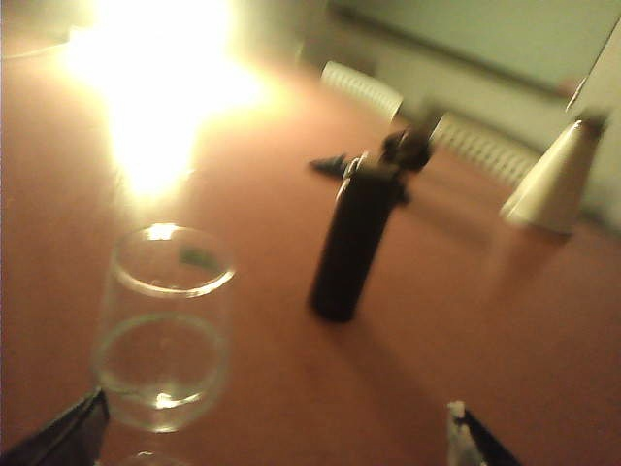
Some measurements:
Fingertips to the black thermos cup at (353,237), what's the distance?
~39.8 centimeters

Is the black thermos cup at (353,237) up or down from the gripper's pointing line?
down

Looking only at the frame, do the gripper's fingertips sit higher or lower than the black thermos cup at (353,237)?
lower

